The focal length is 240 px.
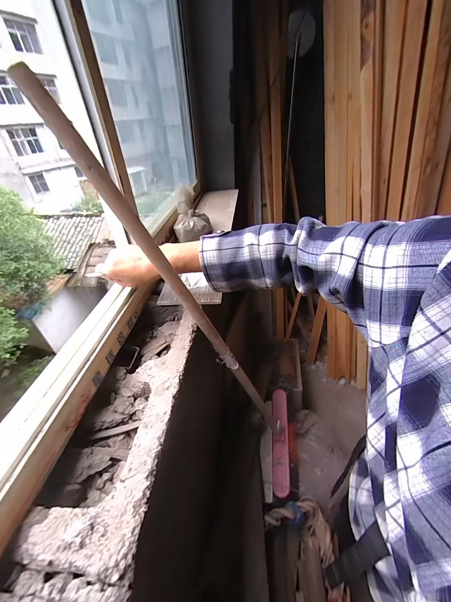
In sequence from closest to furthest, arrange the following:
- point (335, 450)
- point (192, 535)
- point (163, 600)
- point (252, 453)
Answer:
1. point (163, 600)
2. point (192, 535)
3. point (252, 453)
4. point (335, 450)

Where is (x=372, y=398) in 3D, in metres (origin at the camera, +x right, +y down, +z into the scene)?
(0.168, 0.111, 0.277)

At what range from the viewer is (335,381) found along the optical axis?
63.35 inches

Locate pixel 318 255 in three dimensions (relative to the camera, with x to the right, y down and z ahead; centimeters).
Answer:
(11.8, -5.7, 30.7)

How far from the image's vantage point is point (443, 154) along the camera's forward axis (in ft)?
3.299

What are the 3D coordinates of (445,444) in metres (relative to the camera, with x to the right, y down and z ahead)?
(0.156, 0.101, 0.172)

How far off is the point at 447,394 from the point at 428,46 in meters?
1.674

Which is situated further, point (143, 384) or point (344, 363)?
point (344, 363)

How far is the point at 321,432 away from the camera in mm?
1018

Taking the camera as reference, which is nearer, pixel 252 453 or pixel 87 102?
pixel 87 102

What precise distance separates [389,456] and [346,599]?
0.722 m

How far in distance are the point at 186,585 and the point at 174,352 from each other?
510 millimetres

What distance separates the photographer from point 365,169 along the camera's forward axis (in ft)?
3.802

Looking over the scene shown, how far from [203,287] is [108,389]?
0.249 meters

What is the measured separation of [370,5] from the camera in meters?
1.022

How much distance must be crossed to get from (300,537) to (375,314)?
33.79 inches

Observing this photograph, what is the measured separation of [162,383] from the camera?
0.335m

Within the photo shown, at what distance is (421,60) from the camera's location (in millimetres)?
1111

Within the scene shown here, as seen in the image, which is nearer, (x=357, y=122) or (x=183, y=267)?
(x=183, y=267)

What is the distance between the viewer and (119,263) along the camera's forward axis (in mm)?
389

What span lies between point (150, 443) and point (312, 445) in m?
0.881

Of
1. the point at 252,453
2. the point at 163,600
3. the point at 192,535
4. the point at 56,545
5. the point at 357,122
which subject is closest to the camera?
the point at 56,545

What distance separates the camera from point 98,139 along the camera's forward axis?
0.370 meters
